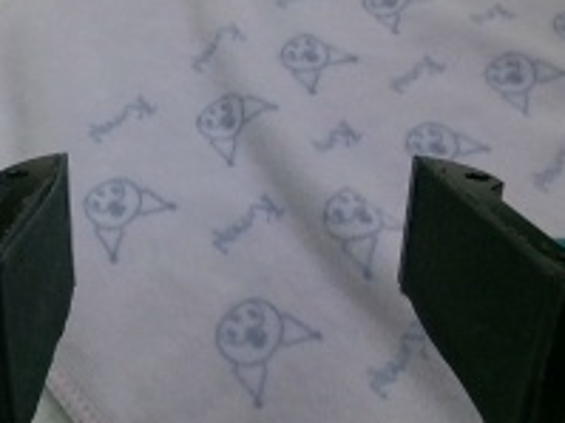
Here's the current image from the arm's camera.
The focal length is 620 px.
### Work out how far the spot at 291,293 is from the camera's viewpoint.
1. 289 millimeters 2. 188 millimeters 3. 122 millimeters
2

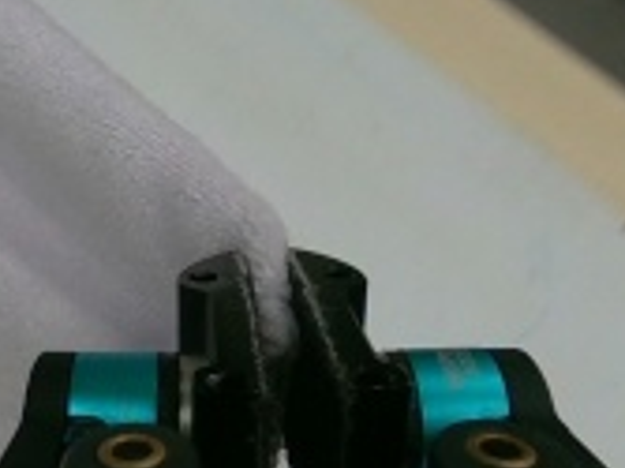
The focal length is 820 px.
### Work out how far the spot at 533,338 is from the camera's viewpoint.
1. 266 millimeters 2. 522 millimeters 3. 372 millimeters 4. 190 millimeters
1

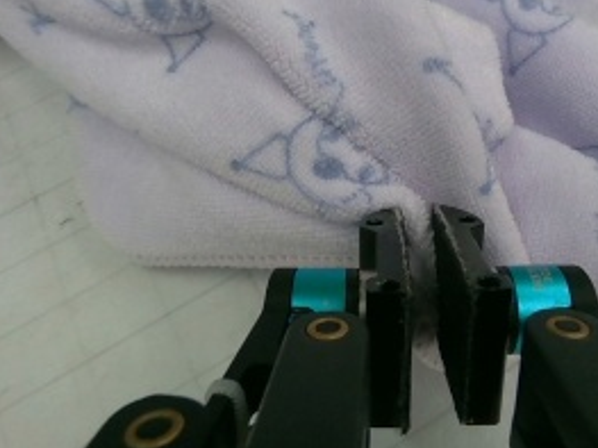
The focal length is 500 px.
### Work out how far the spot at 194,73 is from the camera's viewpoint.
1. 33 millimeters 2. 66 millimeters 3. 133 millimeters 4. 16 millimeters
3

